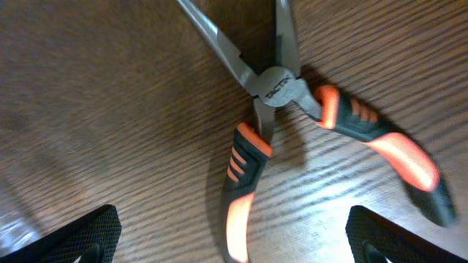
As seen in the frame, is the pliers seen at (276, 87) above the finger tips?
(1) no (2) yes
(2) yes
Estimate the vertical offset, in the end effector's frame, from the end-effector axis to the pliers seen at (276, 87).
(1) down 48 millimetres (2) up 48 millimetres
(2) up 48 millimetres
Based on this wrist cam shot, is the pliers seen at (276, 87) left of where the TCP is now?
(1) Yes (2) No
(2) No
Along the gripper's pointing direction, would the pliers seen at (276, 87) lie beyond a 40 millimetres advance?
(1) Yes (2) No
(2) No
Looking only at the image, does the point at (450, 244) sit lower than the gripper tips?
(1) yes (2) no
(1) yes
